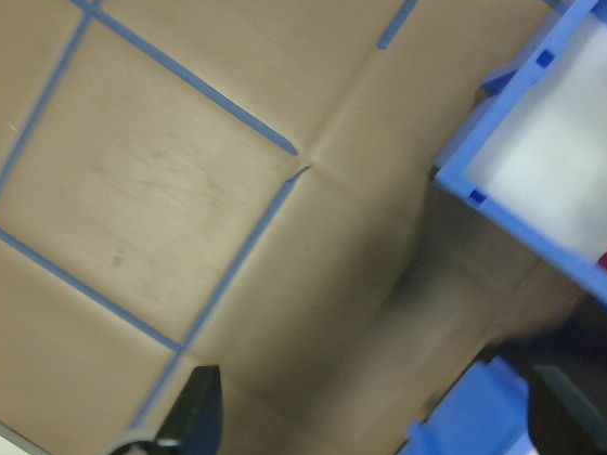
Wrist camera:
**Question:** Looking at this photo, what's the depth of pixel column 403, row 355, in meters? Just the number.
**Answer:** 0.488

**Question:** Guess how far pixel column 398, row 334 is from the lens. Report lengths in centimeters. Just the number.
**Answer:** 48.6

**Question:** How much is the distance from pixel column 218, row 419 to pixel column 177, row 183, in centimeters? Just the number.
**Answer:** 37.1

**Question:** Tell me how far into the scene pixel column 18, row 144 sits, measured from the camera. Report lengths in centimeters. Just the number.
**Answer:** 49.7

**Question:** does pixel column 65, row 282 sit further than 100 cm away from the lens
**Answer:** no

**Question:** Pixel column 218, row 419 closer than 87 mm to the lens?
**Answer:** no

